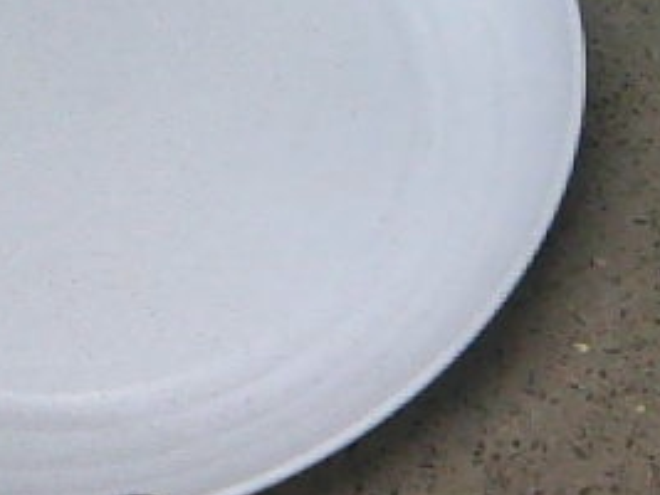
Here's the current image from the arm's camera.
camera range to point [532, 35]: 284 millimeters.
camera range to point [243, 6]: 315 millimeters.
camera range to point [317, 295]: 273 millimeters.
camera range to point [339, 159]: 291 millimeters.
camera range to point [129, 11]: 316 millimeters.
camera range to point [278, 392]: 257 millimeters.
